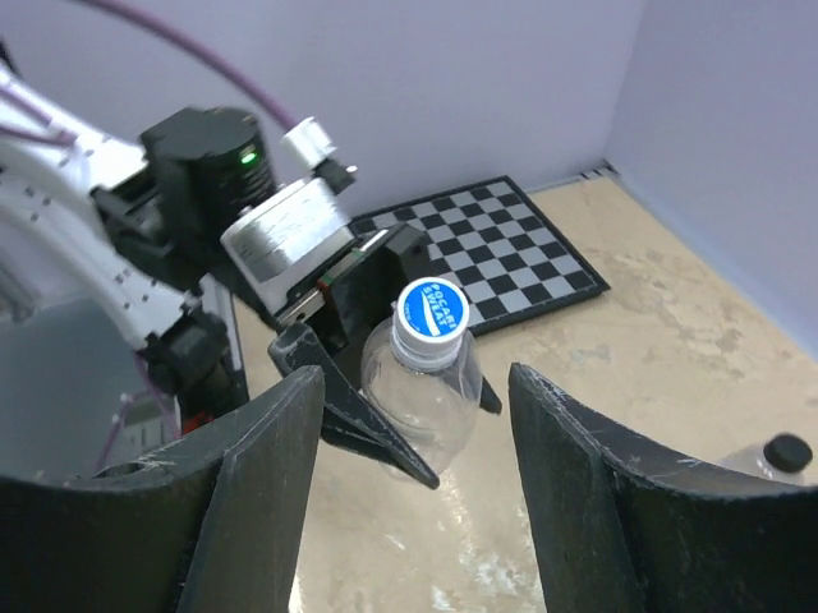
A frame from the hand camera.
In this photo, the way the blue-capped bottle @ column 422, row 376 must go, left or right, to reach the black cap @ column 787, row 452 is right.
the black cap @ column 787, row 452 is the destination; in depth from the camera, the blue-capped bottle @ column 422, row 376 goes farther
